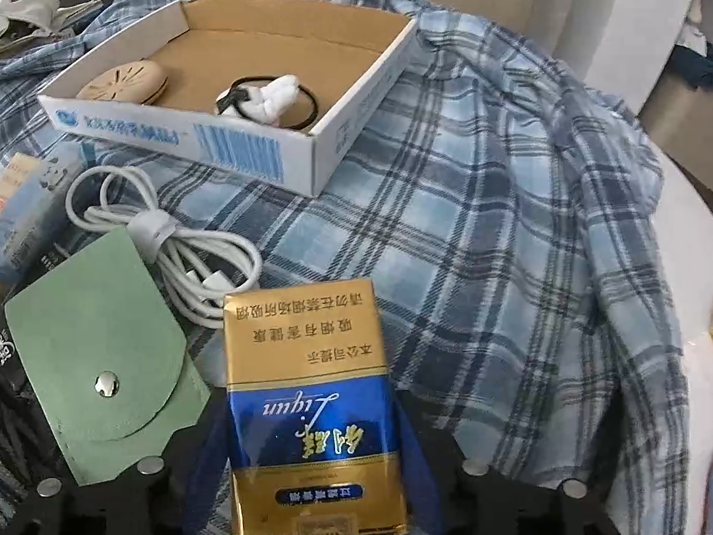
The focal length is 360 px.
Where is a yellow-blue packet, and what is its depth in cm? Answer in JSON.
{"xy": [314, 456], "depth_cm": 10.1}
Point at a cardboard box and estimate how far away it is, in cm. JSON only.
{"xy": [343, 52], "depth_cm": 23.8}
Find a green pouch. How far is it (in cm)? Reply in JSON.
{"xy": [93, 324], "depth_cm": 12.4}
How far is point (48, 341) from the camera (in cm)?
11.8
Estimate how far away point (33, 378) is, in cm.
11.3
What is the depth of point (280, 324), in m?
0.117
